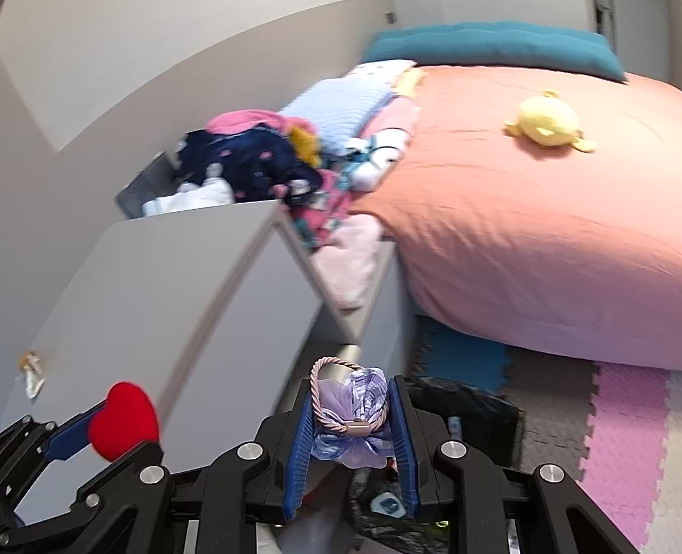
Need depth of pixel column 291, row 269 from the camera.
Answer:
40.4 cm
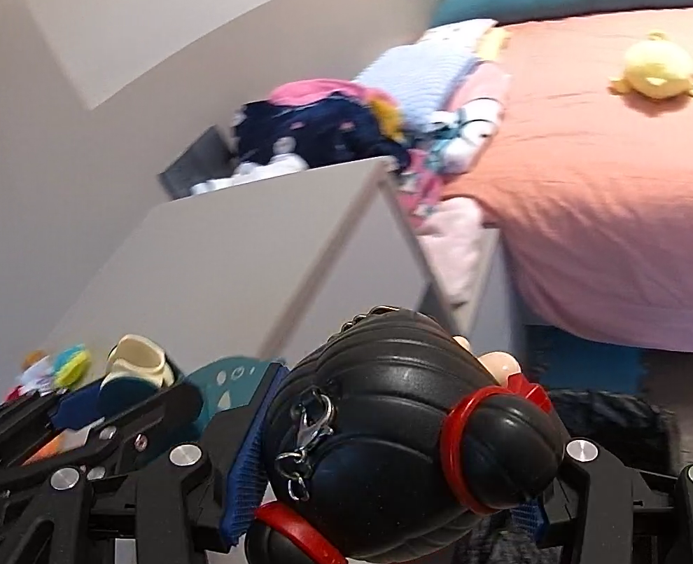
Need depth of pixel column 82, row 167 from the camera.
Answer:
61.1 cm
